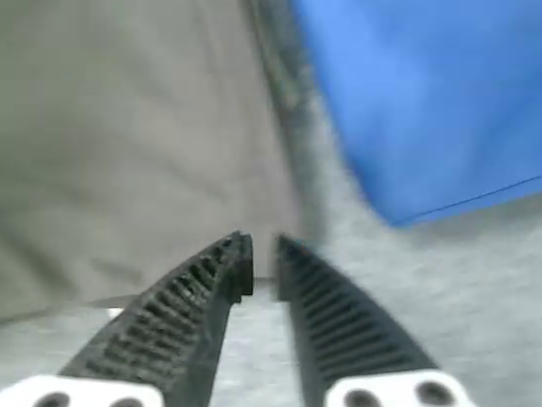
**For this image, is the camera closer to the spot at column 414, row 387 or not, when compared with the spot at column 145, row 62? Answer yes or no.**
yes

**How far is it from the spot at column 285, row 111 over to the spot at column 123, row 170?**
7.6 cm

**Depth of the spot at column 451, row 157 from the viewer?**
Somewhere near 17.2 cm.

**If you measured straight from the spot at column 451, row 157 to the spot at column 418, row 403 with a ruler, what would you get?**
It's about 11.8 cm.

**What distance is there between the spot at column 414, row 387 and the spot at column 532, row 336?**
Approximately 16.2 cm.

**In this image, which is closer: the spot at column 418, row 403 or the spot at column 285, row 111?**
It looks like the spot at column 418, row 403 is nearer.

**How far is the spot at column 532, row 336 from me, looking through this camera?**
About 20.6 cm.

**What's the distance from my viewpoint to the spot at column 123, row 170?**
Close to 19.9 cm.

